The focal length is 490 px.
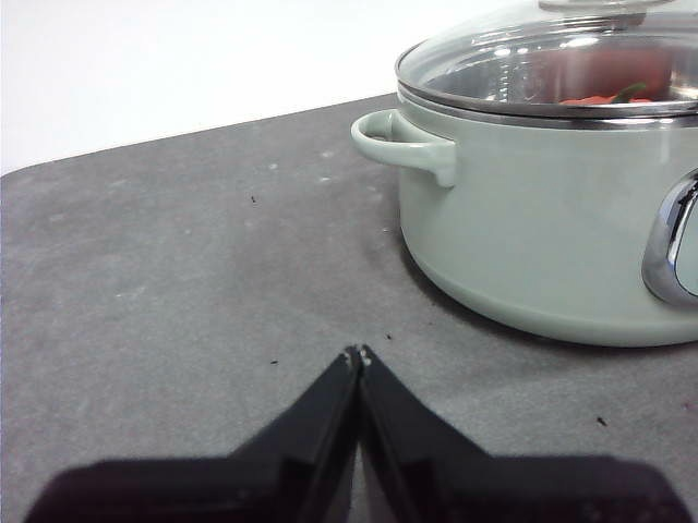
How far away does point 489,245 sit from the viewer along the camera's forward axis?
25.7cm

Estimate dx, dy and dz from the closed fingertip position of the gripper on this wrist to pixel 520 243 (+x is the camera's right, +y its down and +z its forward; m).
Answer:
(0.081, -0.036, 0.111)

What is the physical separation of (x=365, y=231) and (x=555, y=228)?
0.699 feet

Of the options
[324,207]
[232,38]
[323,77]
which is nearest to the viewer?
[324,207]

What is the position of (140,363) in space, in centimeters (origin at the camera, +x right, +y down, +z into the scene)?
(-14.0, 6.5, 32.1)

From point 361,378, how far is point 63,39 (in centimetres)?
71.9

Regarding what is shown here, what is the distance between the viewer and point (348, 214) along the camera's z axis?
45.7 centimetres

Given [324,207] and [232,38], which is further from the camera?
[232,38]

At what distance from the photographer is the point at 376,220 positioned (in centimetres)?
43.8

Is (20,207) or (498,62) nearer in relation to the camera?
(498,62)

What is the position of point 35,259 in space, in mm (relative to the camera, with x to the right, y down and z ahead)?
(-295, -2, 457)

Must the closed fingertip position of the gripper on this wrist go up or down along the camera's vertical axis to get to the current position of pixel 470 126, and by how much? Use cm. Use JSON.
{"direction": "up", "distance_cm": 9.1}

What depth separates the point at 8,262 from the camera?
1.517 ft

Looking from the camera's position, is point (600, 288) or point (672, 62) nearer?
point (600, 288)

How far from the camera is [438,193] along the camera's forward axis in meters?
0.268

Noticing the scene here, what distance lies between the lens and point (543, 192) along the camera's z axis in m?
0.225

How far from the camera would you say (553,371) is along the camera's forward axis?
0.270 meters

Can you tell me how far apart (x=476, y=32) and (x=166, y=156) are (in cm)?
44.9

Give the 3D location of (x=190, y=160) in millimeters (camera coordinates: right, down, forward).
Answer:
(-213, -130, 634)

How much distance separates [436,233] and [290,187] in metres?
0.271

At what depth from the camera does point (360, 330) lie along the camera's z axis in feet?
1.048

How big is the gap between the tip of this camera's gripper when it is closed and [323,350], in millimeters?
180

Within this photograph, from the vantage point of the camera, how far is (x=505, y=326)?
304mm

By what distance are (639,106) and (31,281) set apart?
458 millimetres

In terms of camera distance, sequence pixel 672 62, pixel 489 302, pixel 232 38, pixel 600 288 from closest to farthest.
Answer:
pixel 600 288 → pixel 489 302 → pixel 672 62 → pixel 232 38

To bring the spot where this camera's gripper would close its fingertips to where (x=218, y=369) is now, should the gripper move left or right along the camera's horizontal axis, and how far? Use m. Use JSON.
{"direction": "left", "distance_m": 0.085}

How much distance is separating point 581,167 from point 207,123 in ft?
2.096
